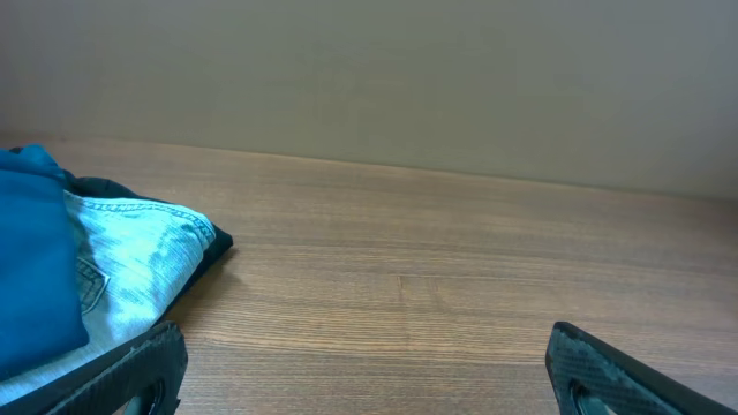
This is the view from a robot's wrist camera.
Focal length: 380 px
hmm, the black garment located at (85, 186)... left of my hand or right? Left
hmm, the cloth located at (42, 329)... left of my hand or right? Left
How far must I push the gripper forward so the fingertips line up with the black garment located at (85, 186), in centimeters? Approximately 26.0 cm
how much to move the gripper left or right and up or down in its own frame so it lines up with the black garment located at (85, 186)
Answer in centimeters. 27.5 cm to the left / 6.6 cm down
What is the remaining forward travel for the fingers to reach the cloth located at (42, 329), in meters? Approximately 0.081 m
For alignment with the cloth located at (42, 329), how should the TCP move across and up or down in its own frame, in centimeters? 17.8 cm to the left / 7.6 cm down
